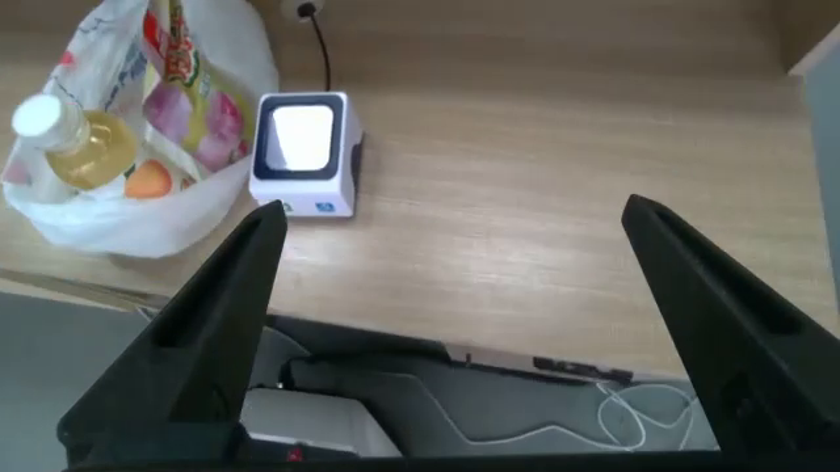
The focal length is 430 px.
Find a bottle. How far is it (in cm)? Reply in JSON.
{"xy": [85, 139], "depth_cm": 33.7}
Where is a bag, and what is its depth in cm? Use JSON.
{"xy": [145, 228], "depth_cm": 39.9}
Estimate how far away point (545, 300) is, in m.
0.394
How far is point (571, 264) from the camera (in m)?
0.405
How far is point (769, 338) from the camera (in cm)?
7.3
